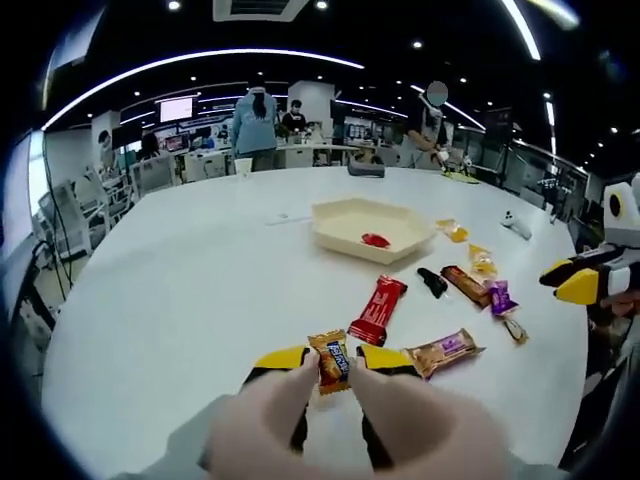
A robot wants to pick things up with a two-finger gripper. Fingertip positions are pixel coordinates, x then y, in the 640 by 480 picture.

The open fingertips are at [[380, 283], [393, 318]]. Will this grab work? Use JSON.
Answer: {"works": false, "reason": "too_narrow"}

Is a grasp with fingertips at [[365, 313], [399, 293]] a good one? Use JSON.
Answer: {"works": false, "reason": "too_narrow"}

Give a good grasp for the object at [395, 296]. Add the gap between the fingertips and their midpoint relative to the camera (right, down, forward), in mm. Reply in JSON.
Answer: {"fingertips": [[361, 299], [402, 315]], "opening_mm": 49, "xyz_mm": [58, 65, 217]}

